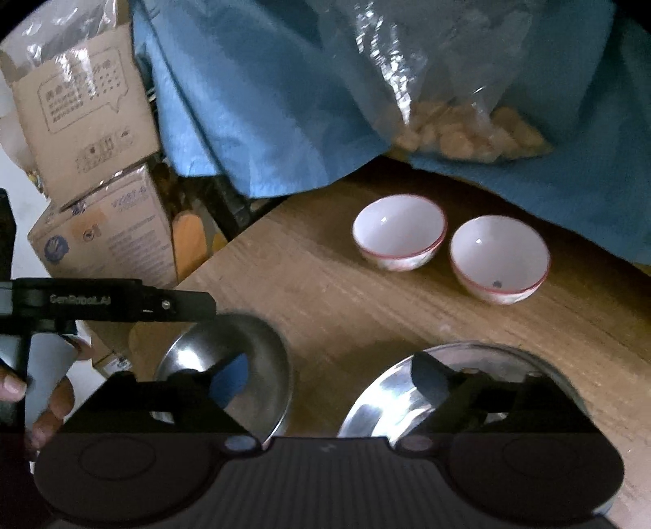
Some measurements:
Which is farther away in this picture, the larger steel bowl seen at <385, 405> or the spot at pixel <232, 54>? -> The spot at pixel <232, 54>.
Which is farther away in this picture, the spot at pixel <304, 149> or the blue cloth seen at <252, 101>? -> The spot at pixel <304, 149>.
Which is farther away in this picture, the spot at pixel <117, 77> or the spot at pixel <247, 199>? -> The spot at pixel <247, 199>.
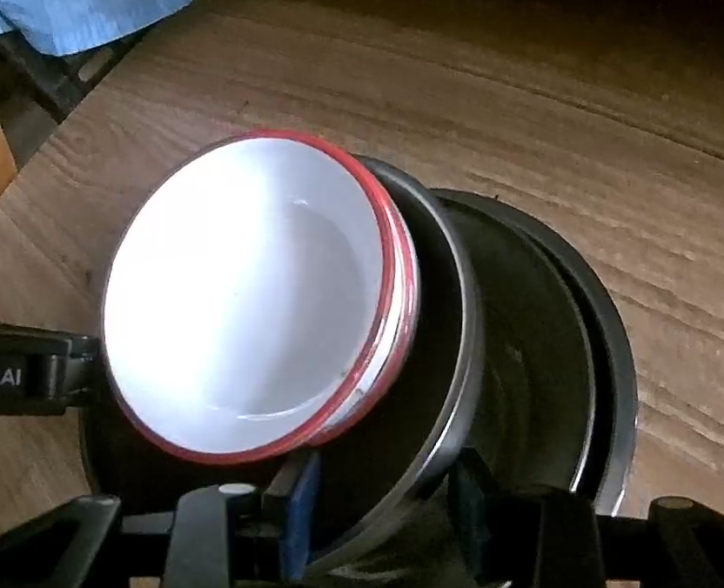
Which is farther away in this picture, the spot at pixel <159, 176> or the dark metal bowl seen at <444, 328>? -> The spot at pixel <159, 176>.
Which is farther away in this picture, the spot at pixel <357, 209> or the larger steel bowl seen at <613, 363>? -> The larger steel bowl seen at <613, 363>.
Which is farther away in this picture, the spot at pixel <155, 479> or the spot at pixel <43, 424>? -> The spot at pixel <43, 424>.
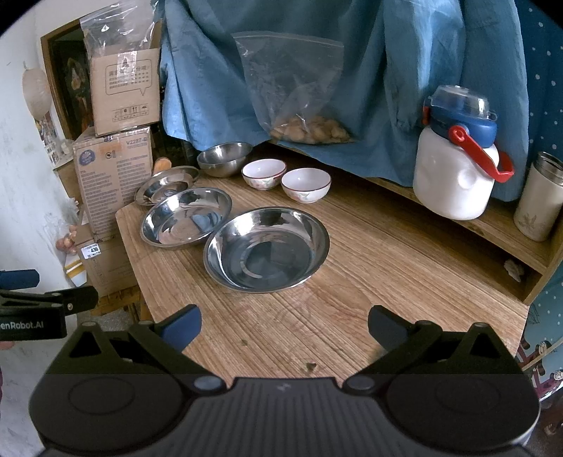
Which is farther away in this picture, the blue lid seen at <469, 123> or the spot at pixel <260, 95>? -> The spot at pixel <260, 95>.
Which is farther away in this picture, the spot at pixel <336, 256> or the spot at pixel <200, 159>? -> The spot at pixel <200, 159>.
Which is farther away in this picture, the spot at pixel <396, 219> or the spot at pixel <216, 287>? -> The spot at pixel <396, 219>.
